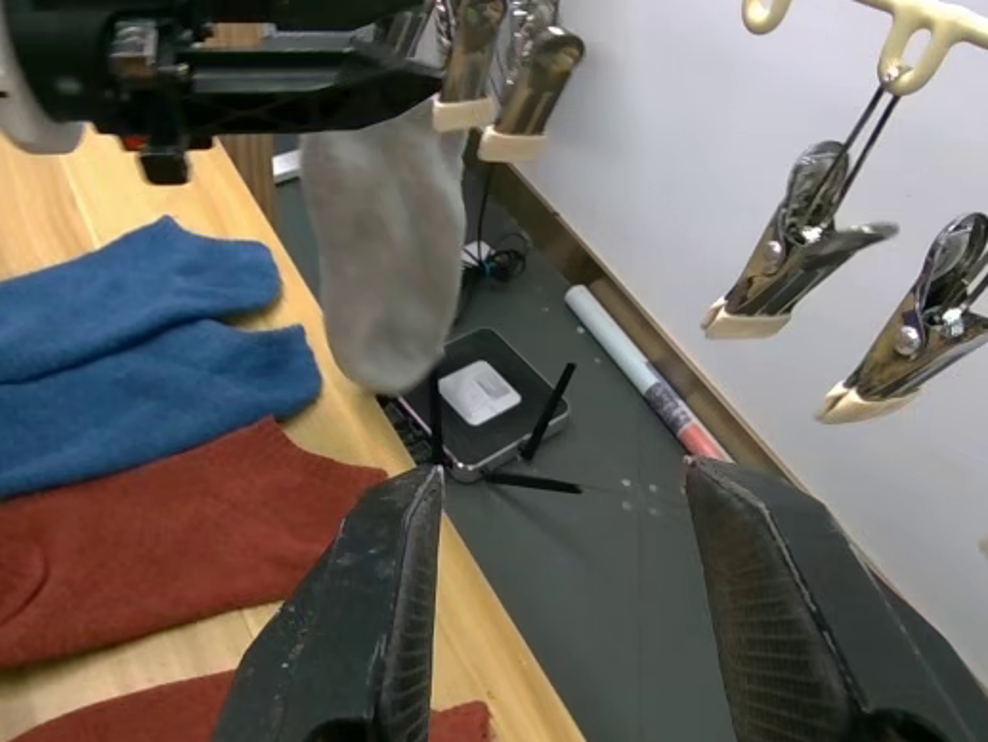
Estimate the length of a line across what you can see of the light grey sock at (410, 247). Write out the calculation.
Physical size ≈ 6.5 cm
Edges: (321, 262), (462, 239)
Apparent size = √((462 − 321)² + (262 − 239)²) = 143 px
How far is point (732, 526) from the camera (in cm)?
8.5
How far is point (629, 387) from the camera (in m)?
1.289
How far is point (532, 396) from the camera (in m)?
1.165
